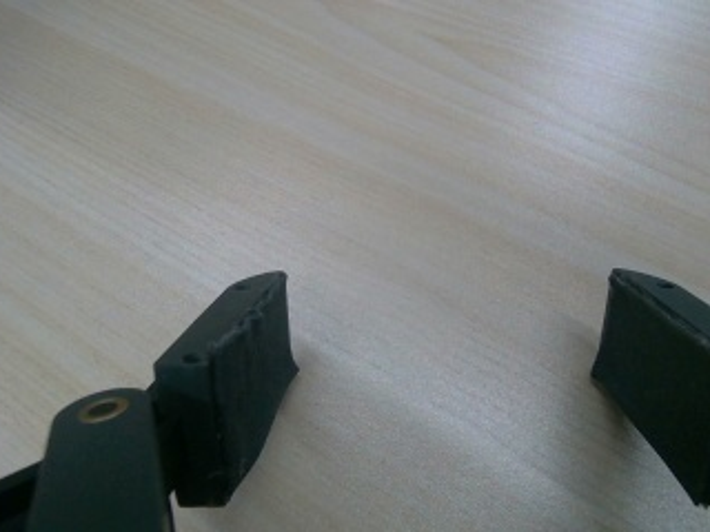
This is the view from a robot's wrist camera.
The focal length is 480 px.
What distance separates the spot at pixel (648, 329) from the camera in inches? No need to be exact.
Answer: The spot at pixel (648, 329) sits about 3 inches away.
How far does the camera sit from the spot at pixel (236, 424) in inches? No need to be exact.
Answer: About 3 inches.
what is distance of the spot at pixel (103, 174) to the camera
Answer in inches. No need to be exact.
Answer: 6 inches from the camera.
